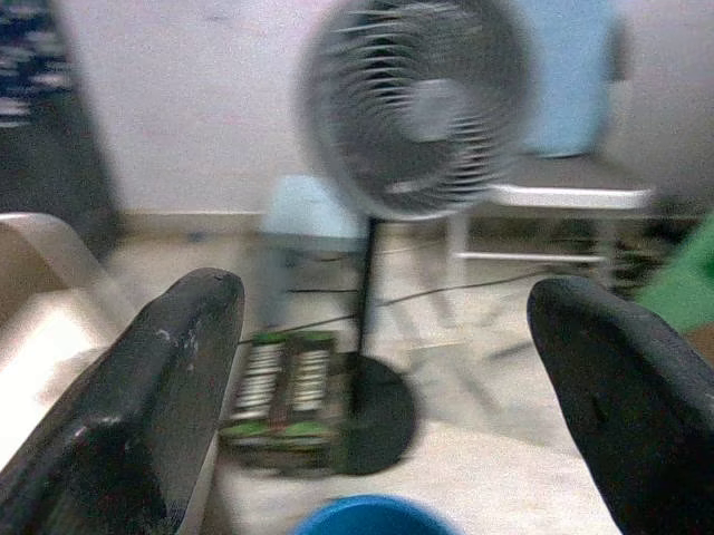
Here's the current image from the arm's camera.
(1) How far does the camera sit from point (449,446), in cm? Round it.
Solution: 90
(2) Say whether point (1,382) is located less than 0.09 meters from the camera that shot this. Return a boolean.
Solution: false
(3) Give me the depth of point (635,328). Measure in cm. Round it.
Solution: 7
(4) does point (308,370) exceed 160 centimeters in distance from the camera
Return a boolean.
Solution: false
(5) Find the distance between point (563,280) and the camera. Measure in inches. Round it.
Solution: 4
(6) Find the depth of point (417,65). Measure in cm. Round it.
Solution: 45
